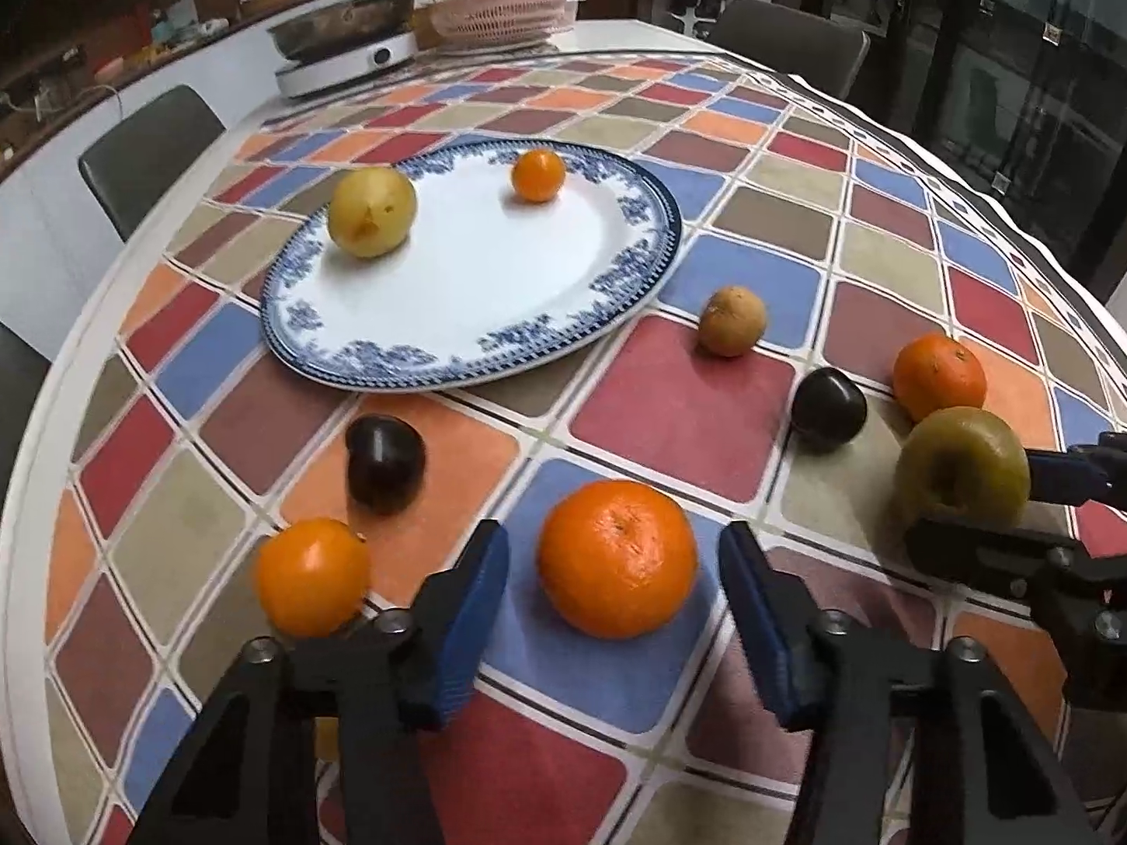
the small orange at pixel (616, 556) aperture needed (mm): 37
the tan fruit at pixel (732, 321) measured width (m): 0.023
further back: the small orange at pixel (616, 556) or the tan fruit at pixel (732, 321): tan fruit
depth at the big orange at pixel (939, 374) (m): 0.145
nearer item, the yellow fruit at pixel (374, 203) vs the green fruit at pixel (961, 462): green fruit
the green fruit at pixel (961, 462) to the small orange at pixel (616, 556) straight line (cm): 10.1
